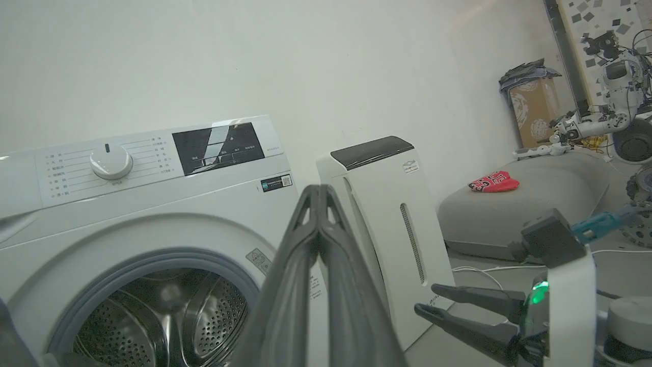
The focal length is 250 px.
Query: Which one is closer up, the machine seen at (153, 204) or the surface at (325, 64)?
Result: The machine seen at (153, 204) is closest.
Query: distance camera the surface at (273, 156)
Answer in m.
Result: Its depth is about 0.523 meters.
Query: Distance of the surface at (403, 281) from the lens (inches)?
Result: Around 34.5 inches.
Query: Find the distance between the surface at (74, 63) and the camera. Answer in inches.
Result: Its depth is about 27.0 inches.
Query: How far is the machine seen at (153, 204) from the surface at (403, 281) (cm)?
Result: Close to 80.7 centimeters.
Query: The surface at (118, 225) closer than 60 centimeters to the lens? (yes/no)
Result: yes
